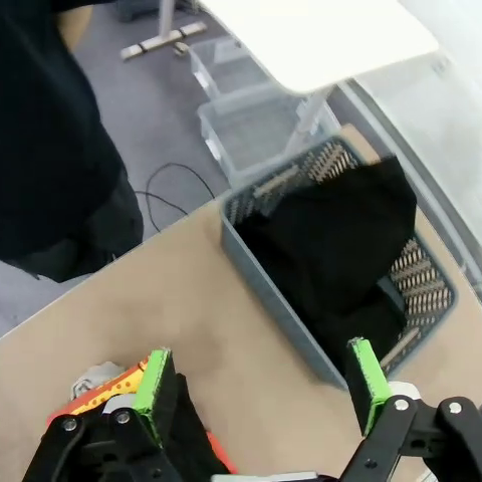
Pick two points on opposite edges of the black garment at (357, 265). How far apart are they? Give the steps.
Actual size ≈ 25.5 cm
Edges: (312, 187), (397, 336)
Size in pixels = √((397 - 312)² + (336 - 187)²) = 172 px
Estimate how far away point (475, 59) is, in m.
1.175
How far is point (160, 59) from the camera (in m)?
1.697
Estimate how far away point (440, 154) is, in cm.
163.6
